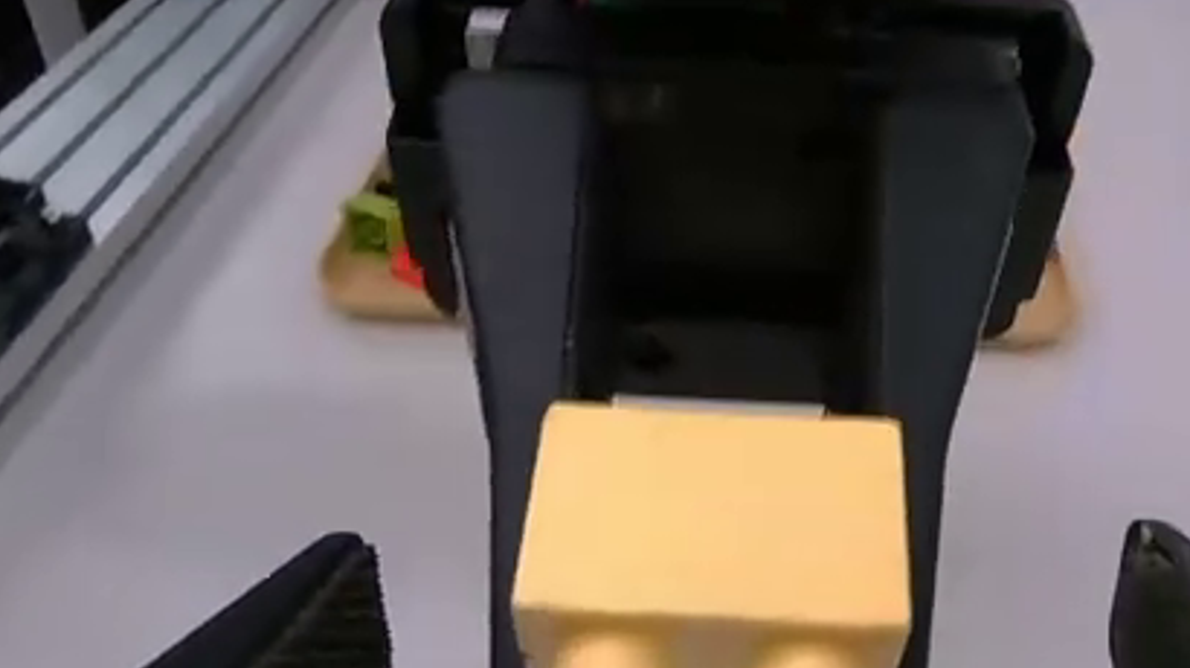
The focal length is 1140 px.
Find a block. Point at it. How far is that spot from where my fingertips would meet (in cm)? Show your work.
Where the fingertips would meet: at (746, 590), depth ~ 9.5 cm
Block: at (712, 567), depth ~ 9.2 cm
Ahead = object depth - fingertip depth = 9.2 - 9.5 = -0.3 cm
Right of the fingertips ~ -0.3 cm
Down from the fingertips ~ -0.3 cm
Distance = sqrt(ahead**2 + right**2 + down**2) = sqrt((-0.3)**2 + (-0.3)**2 + (-0.3)**2) = 0.5 cm
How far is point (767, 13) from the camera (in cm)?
15.8
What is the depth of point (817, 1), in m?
0.160
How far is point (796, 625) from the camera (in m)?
0.089
